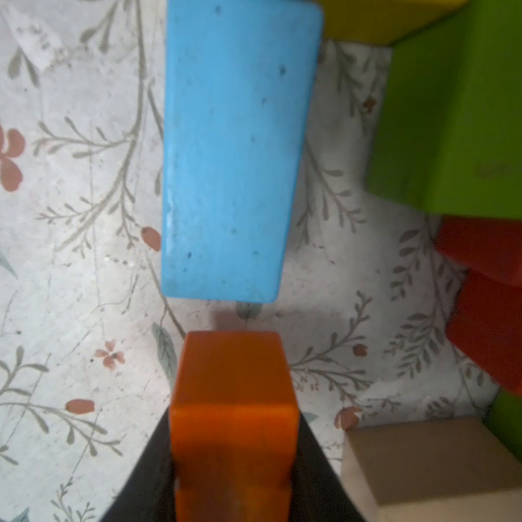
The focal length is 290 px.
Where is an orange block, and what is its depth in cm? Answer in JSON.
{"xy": [235, 414], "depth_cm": 6.8}
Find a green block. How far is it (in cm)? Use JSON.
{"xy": [490, 77], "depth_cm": 5.7}
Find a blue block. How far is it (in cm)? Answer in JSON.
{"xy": [218, 267], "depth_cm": 6.8}
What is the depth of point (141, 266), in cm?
9.6
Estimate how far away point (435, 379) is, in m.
0.12
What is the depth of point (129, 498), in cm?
6.1
